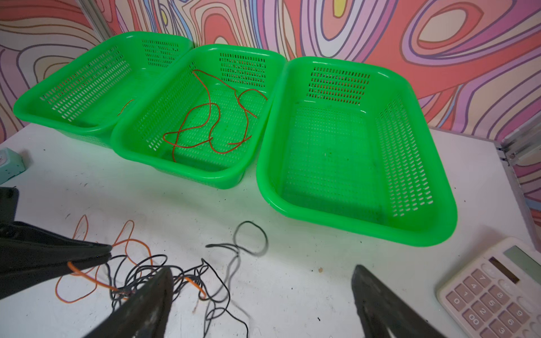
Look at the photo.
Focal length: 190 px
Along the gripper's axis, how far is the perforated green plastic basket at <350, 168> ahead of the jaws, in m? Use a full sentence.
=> Looking down the gripper's axis, the fingertips are behind the perforated green plastic basket at <350, 168> by 0.283m.
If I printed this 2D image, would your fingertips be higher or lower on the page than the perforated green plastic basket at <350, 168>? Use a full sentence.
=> In the 2D image, the fingertips appear lower than the perforated green plastic basket at <350, 168>.
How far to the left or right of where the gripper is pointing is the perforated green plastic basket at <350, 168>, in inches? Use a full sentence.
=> The arm's lateral step to align the jaws with the perforated green plastic basket at <350, 168> is 7.5in right.
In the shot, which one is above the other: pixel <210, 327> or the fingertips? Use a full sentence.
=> The fingertips appear above pixel <210, 327> in the shot.
